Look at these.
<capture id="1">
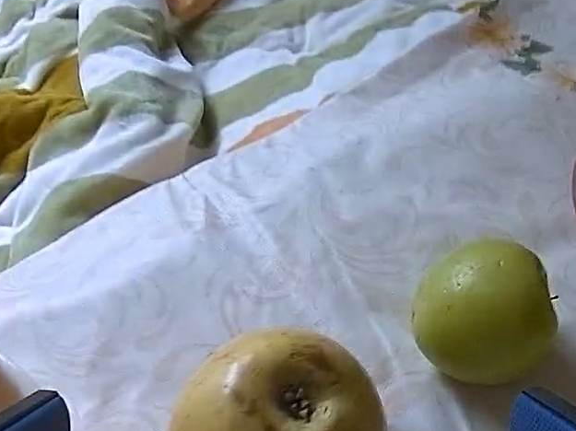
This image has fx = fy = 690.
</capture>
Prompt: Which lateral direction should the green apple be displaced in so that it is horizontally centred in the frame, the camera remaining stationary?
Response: left

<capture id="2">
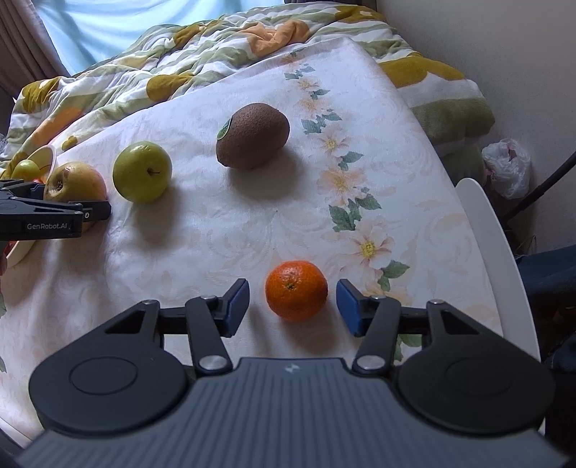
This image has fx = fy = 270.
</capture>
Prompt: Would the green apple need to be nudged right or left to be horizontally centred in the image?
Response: right

